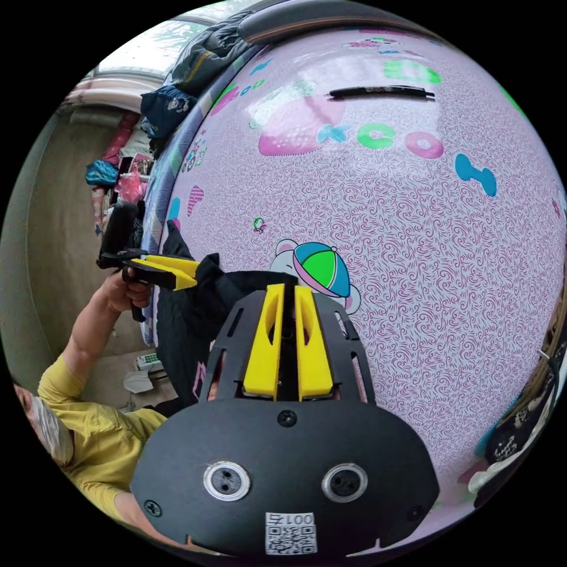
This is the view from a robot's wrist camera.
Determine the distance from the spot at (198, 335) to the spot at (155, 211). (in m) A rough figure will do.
Approximately 0.54m
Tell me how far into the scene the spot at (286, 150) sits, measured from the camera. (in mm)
Approximately 189mm
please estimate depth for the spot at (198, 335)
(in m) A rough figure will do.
Approximately 0.33m
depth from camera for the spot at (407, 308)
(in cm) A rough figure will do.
Approximately 12cm
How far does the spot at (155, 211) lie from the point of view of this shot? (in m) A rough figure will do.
Approximately 0.49m
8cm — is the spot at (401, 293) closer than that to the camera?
Nope
